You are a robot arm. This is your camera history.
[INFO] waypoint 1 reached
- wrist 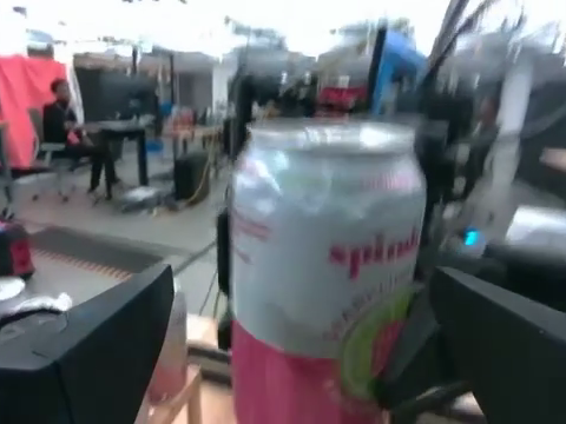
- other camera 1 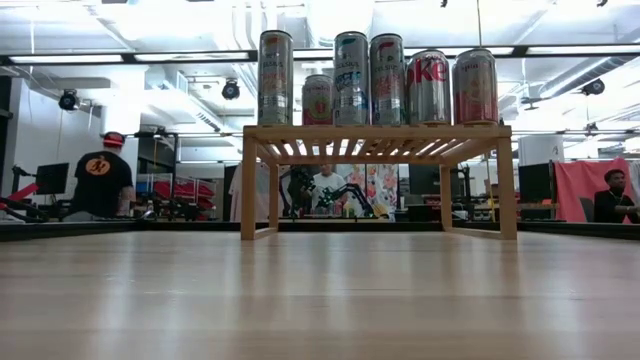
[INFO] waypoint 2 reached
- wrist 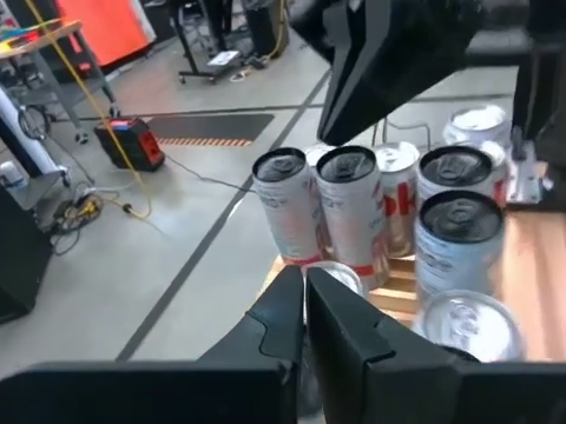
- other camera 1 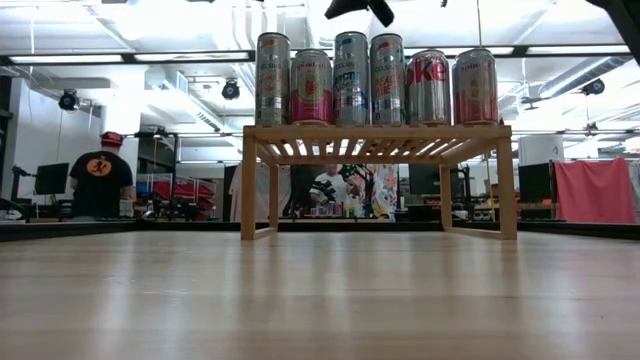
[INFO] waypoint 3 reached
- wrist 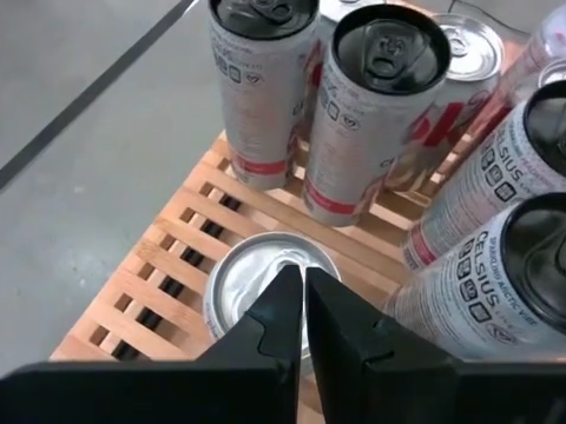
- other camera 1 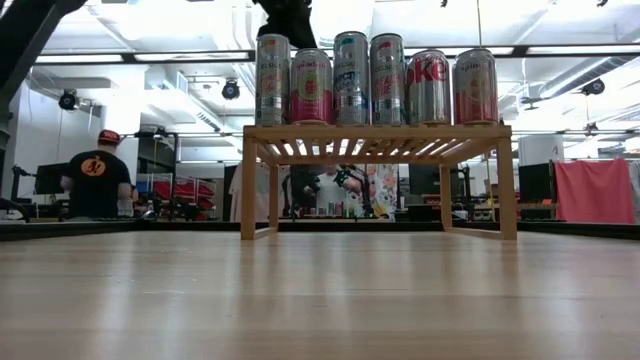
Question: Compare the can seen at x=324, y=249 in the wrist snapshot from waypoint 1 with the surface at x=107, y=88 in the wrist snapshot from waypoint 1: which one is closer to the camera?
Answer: The can seen at x=324, y=249 in the wrist snapshot from waypoint 1

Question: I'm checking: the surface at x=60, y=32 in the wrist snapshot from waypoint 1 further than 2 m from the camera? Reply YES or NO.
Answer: YES

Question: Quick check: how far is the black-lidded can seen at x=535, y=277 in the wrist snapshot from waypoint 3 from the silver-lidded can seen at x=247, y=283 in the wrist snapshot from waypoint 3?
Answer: 0.10 m

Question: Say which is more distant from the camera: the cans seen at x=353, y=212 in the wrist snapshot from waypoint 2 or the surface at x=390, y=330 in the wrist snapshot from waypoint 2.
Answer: The cans seen at x=353, y=212 in the wrist snapshot from waypoint 2

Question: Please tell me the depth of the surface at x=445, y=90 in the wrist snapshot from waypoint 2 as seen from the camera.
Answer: 2.83 m

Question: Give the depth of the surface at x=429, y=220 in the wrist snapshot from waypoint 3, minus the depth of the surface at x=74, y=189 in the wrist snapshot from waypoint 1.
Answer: -4.59 m

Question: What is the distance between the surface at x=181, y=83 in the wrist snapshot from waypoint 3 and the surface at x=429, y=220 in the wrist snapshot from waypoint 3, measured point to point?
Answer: 1.60 m

